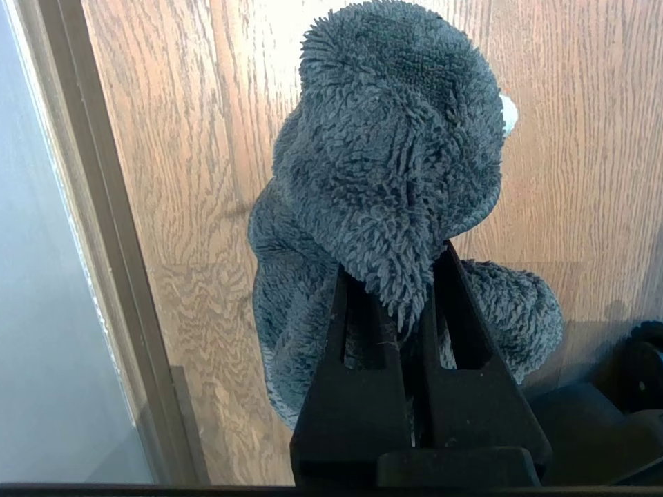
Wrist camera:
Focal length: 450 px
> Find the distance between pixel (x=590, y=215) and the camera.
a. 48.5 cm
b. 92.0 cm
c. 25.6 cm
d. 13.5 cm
a.
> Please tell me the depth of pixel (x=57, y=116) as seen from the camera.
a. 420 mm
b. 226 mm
a.
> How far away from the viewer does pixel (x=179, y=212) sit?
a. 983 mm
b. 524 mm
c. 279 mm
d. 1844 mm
b.
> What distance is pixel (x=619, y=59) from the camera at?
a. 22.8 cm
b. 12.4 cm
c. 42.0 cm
c.
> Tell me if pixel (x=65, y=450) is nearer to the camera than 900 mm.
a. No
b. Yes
b.
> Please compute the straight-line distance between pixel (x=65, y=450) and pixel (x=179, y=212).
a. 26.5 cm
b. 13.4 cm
a.
